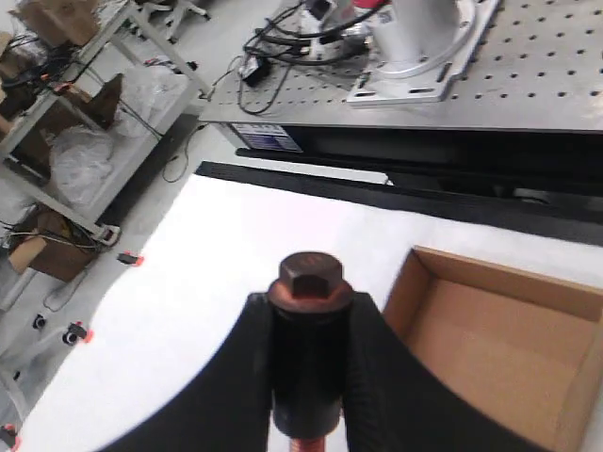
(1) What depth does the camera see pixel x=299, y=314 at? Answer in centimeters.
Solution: About 9.9 centimeters.
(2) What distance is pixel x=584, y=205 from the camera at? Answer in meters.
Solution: About 0.393 meters.
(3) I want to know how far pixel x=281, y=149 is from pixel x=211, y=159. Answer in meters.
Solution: About 1.553 meters.
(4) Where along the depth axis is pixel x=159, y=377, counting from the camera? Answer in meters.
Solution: About 0.552 meters.
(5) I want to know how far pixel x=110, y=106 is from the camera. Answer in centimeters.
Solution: About 252.8 centimeters.
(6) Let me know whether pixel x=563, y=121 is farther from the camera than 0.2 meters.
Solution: Yes.
